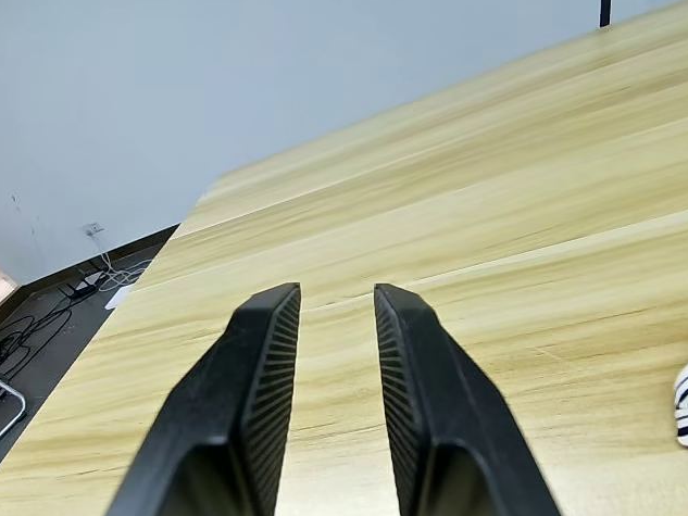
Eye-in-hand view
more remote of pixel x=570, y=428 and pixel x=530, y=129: pixel x=530, y=129
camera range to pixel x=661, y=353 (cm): 17
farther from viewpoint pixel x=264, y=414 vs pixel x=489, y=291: pixel x=489, y=291
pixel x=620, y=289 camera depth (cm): 21
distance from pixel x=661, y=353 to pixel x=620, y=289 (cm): 5
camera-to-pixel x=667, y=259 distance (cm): 22
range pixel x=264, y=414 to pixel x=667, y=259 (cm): 28
